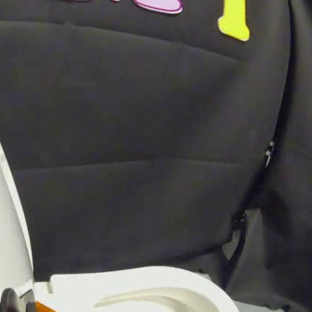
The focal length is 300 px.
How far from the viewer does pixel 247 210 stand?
135.6cm

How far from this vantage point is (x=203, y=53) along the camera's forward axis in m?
0.843

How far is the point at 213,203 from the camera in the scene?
1.180 m

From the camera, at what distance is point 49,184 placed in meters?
0.733

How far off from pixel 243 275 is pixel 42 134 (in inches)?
49.04

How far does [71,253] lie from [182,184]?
451mm

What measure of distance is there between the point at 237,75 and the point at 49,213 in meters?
0.785

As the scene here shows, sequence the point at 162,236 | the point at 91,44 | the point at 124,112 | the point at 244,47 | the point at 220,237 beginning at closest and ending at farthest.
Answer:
the point at 91,44
the point at 124,112
the point at 244,47
the point at 162,236
the point at 220,237

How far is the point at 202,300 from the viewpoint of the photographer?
0.663m

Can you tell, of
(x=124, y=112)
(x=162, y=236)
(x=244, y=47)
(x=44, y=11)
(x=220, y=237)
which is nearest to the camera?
(x=44, y=11)

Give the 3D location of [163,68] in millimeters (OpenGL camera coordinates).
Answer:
(38, 263, -784)

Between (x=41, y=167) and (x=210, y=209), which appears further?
(x=210, y=209)

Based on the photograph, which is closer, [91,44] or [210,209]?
[91,44]

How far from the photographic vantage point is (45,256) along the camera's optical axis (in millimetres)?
840

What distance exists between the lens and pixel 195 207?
112.8 centimetres

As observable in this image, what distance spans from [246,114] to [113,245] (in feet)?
2.330

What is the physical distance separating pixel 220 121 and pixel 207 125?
58 millimetres

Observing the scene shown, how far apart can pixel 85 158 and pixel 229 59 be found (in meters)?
0.597

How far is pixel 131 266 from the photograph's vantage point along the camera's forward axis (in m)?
1.110

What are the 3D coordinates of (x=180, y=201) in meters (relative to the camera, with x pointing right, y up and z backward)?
(0.096, -0.179, -1.067)

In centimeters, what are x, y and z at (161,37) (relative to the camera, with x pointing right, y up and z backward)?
(4.5, 34.9, -74.3)

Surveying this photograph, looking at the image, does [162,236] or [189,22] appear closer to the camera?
[189,22]

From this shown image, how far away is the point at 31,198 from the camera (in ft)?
2.361
